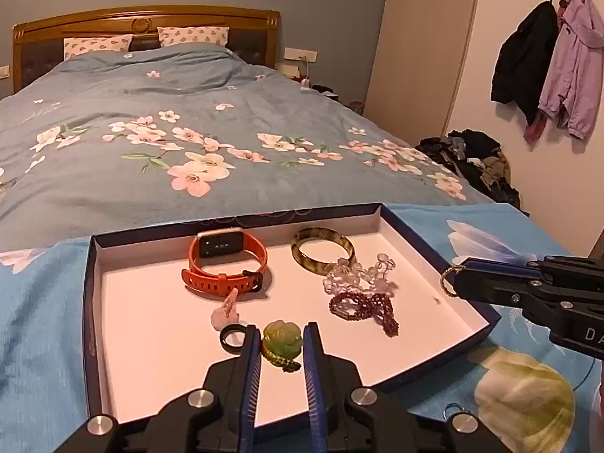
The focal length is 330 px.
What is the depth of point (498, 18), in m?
1.213
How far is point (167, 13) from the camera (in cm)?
160.4
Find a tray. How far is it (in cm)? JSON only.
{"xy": [94, 322], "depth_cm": 19.3}
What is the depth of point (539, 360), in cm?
22.9
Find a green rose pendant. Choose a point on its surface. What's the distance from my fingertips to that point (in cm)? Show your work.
Where the fingertips would meet: pixel (279, 336), depth: about 13.1 cm
Green rose pendant: pixel (283, 337), depth: about 12.2 cm
Ahead = object depth - fingertip depth = 12.2 - 13.1 = -0.9 cm
Right of the fingertips: about 0.1 cm
Down from the fingertips: about -0.2 cm
Total distance = sqrt(ahead^2 + right^2 + down^2) = sqrt((-0.9)^2 + 0.1^2 + (-0.2)^2) = 0.9 cm
